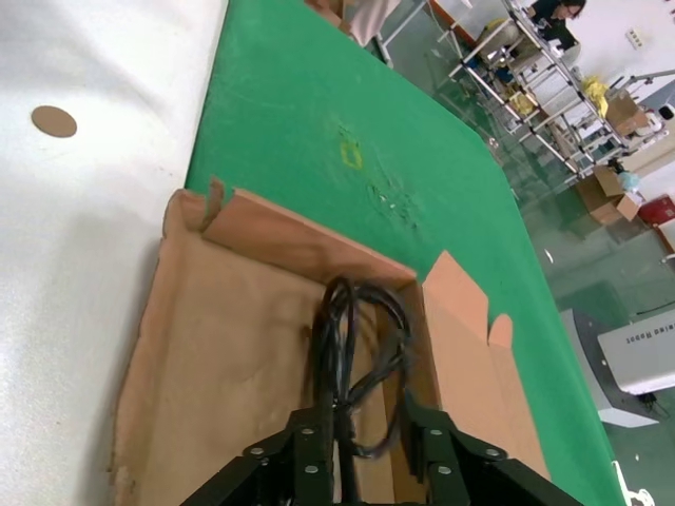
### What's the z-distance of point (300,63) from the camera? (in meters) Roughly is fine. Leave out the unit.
0.53

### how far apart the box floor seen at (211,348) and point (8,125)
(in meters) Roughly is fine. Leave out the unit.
0.19

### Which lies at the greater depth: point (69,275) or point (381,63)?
point (381,63)

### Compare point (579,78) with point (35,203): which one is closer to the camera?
point (35,203)

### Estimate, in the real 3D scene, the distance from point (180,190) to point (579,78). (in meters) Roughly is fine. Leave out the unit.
4.76

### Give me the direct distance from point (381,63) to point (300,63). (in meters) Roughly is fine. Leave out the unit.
0.23

